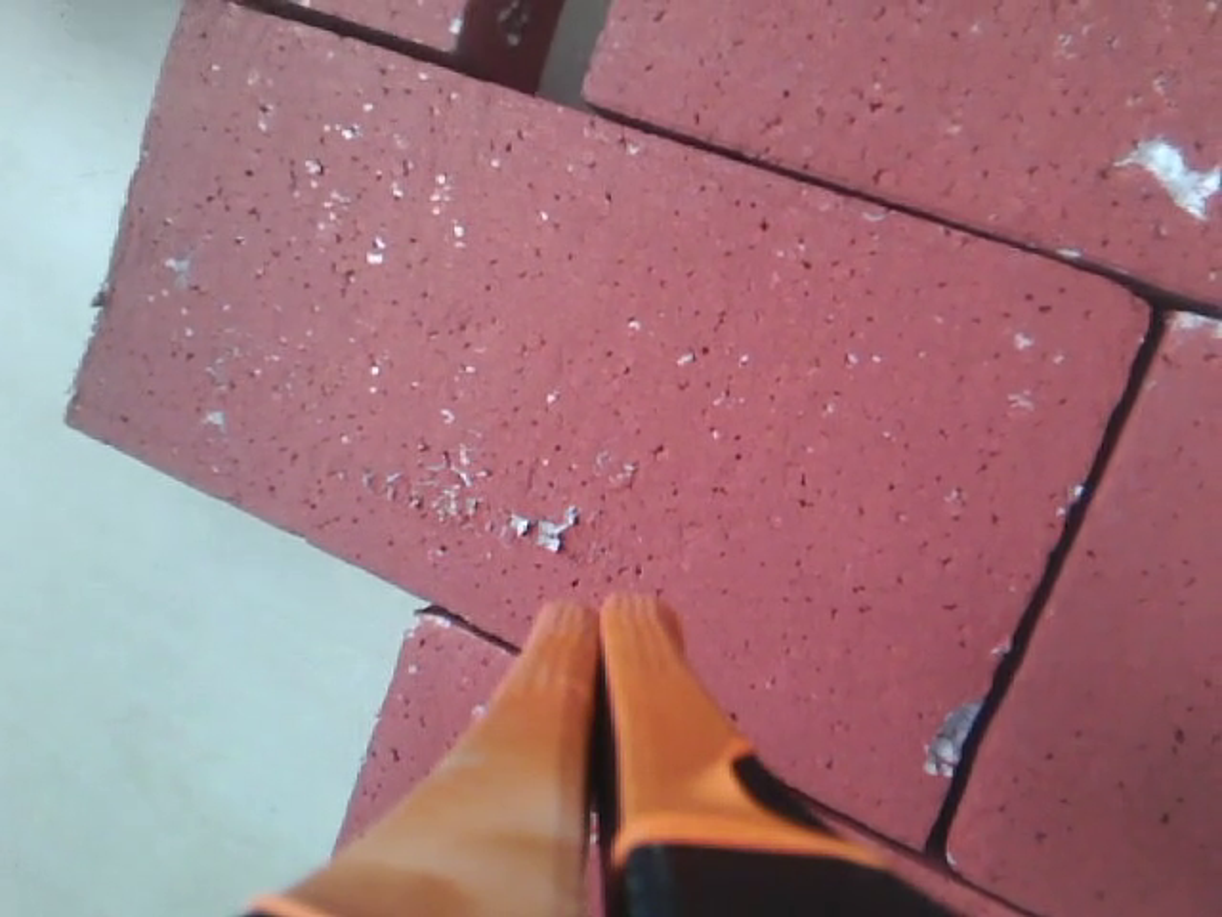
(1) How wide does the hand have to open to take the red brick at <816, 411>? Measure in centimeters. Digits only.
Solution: 11.7
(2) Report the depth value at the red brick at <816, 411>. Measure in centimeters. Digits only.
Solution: 19.6
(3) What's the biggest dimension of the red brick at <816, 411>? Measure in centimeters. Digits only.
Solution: 23.5
